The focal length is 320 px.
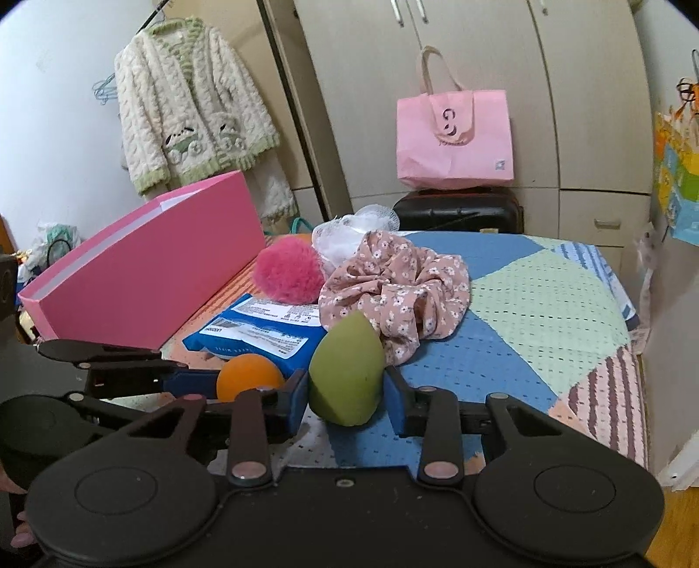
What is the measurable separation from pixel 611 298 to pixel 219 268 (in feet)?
1.270

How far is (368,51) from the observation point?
760 mm

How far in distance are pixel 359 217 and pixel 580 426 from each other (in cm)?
23.1

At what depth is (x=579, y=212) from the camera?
785mm

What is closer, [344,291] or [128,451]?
[128,451]

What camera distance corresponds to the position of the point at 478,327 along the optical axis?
0.202 metres

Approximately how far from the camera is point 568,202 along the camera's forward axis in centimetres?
78.6

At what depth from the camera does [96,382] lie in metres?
0.138

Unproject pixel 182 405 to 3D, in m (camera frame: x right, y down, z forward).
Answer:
(-0.046, 0.029, 0.082)

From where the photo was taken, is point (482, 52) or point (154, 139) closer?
point (482, 52)

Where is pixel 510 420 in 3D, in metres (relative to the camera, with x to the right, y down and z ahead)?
(0.044, 0.031, 0.074)

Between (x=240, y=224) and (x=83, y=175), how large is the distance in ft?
4.455

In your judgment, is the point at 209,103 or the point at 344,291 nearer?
the point at 344,291

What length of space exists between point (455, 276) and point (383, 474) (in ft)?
0.602

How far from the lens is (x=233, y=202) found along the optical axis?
36.3 centimetres

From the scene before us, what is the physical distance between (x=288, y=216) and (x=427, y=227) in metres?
0.708

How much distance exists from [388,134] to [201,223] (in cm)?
79.0

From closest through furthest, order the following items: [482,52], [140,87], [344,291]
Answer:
[344,291], [482,52], [140,87]

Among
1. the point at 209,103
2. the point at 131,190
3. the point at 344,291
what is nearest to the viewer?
the point at 344,291

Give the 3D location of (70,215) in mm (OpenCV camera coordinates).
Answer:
(-1236, -398, 1039)

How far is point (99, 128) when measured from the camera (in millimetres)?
1040

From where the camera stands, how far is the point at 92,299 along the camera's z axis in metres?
0.211

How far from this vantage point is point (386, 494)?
52 millimetres
